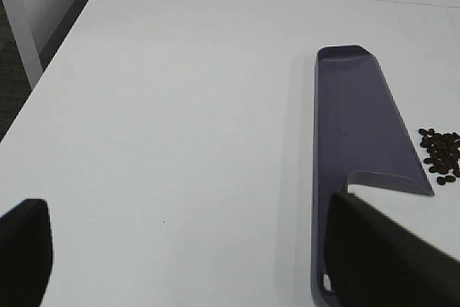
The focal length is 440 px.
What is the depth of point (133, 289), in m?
0.389
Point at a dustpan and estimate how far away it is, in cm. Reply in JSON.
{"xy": [352, 121], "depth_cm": 52.7}
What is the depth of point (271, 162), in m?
0.485
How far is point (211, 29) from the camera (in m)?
0.639
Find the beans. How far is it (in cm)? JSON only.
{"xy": [443, 154], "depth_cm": 49.2}
